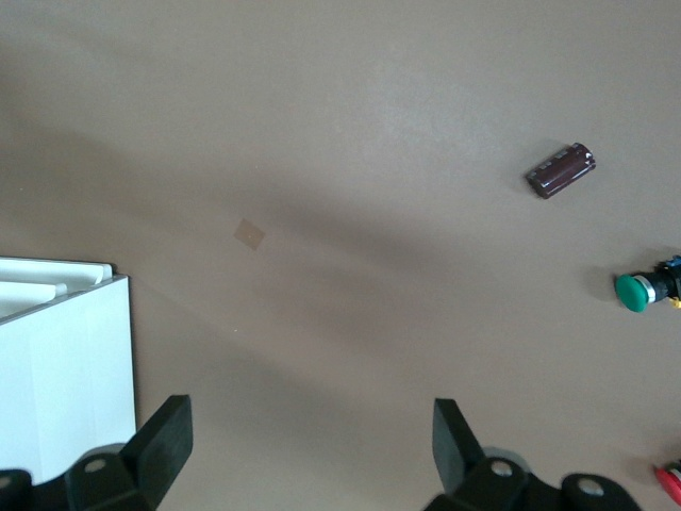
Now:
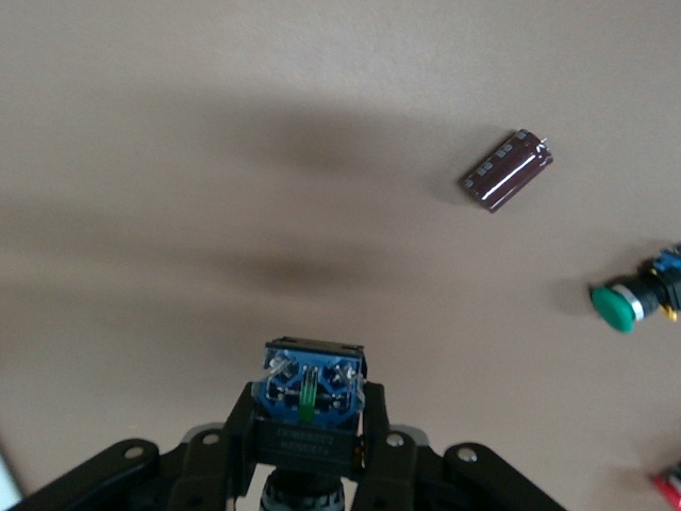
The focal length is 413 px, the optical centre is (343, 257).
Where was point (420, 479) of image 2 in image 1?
on the gripper
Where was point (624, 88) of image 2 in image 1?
[653, 127]
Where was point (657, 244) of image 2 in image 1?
[670, 249]
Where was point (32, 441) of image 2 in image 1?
[156, 327]
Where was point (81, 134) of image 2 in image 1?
[271, 100]
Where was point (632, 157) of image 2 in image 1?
[656, 178]
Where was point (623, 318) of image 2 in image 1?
[638, 299]
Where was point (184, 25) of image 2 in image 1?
[360, 41]
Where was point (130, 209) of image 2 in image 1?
[288, 156]
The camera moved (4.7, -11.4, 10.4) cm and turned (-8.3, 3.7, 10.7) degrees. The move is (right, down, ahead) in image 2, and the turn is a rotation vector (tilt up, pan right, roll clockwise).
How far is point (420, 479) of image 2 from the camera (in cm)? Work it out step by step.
In image 1: it moves with the camera, so can't triangulate
Depth by eye ≈ 10.6 cm
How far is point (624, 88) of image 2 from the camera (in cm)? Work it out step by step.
In image 1: (653, 127)
Lens distortion: small
With the camera's turn undone = (653, 127) rotated by (8.3, -3.7, -10.7) degrees = (597, 10)
Disparity in y = 10 − 88 = -78 px
Pixels from centre = 10 − 257 = -247 px
Depth = (focal length × move down − pixels from centre × move ahead) / disparity = (413 × (-11.4) − (-247) × 10.4) / (-78) = (-4708.2 − (-2568.8)) / (-78) = -2139.4 / (-78) = 27.4 cm
